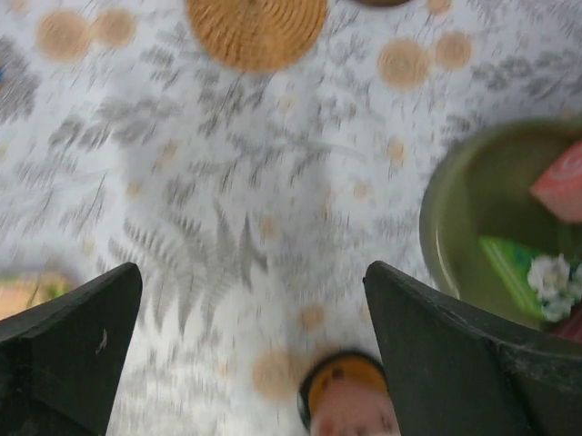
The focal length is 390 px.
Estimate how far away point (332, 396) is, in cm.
30.6
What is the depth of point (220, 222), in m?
0.309
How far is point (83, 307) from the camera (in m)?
0.101
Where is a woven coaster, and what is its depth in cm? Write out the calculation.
Pixel: (256, 27)
Opposite edges: (195, 36), (316, 36)
Apparent span = 316 - 195 = 121 px
Actual span ≈ 9.2 cm
Distance from the camera = focal length · actual span / apparent span = 390 · 9.2 / 121 = 29.7 cm
